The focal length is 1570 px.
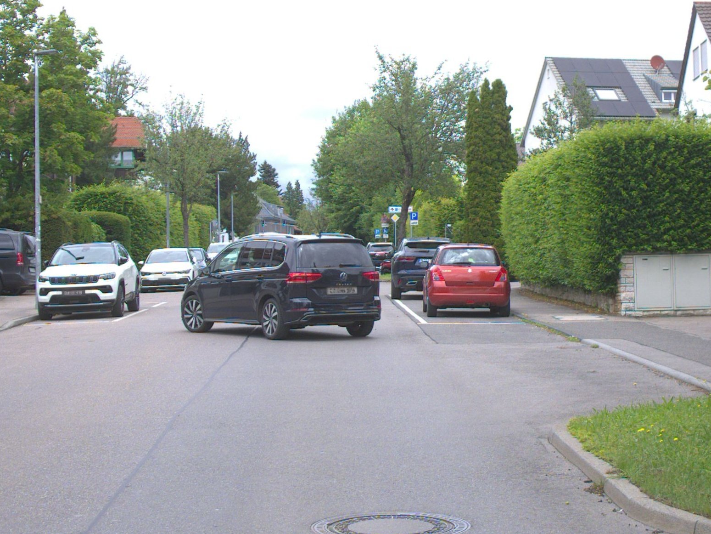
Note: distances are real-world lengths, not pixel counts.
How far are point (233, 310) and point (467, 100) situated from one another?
38598 millimetres

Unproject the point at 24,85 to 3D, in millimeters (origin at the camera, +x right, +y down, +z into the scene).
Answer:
(-10673, -5796, 50851)

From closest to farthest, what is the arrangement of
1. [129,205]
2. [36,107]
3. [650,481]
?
[650,481] < [36,107] < [129,205]

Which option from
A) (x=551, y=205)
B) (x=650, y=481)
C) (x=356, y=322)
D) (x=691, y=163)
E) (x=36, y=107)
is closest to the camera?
(x=650, y=481)

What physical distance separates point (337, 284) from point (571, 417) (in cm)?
1060

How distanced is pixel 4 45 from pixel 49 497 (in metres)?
44.6

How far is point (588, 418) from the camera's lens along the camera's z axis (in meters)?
13.6

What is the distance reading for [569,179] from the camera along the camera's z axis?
3350 centimetres

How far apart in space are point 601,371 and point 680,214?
13.0m

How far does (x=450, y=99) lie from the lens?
63.0m

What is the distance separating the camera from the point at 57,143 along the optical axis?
54177 mm

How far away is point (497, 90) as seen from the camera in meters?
60.0

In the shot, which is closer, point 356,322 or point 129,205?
point 356,322

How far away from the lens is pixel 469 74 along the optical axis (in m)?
63.3

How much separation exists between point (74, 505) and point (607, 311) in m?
23.3

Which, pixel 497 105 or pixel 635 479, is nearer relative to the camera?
pixel 635 479

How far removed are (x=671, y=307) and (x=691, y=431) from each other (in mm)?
19805

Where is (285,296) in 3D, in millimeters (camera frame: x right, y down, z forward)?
(-1107, 465, 24797)

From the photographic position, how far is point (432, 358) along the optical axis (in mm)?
20556

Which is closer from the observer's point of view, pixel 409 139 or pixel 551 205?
pixel 551 205

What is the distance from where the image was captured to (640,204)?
100 feet

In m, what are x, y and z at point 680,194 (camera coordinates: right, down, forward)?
(6.31, -1.39, 30.48)

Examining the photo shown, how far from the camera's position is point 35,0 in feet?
176
